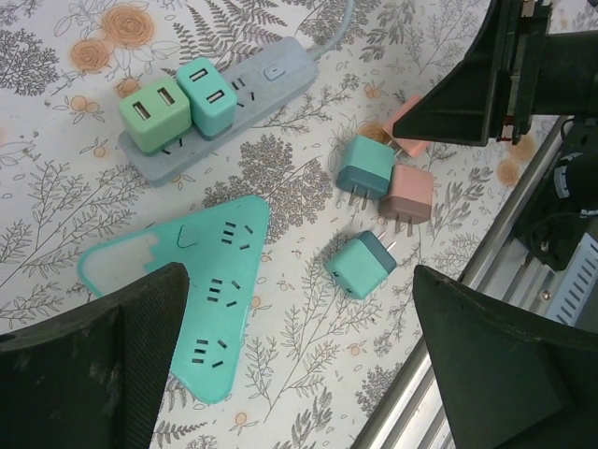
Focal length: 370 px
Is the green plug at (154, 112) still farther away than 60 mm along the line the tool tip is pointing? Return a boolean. True
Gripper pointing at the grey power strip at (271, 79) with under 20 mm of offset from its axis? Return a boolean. False
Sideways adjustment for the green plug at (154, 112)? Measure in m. 0.091 m left.
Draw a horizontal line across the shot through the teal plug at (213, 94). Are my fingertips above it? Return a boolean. False.
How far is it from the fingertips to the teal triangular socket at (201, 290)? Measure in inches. ~4.9 in.
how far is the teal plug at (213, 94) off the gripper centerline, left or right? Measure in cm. 5.7 cm left.
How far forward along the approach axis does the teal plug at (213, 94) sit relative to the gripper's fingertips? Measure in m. ~0.139 m.
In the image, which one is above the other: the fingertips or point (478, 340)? The fingertips.
